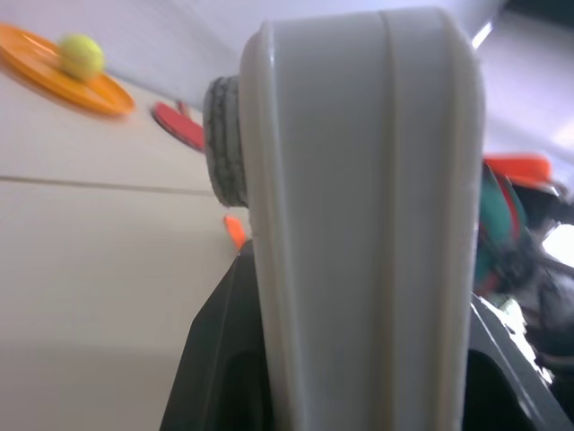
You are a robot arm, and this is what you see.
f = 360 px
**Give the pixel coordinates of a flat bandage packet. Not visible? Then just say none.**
none

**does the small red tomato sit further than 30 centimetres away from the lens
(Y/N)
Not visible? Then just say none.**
none

**Find the white box and give the pixel. Not visible? Then just say none.**
[359, 225]

**In the actual world, the yellow plate @ [63, 81] is how far from point [39, 56]? Round it. Write numbers in words. Not visible? Then just say none.**
Seven centimetres

**Give the depth of point [237, 135] relative to the camera. Round it. Write numbers in words.**
Six centimetres

**Report the depth value at point [320, 257]. Round it. Write numbers in words.**
Six centimetres

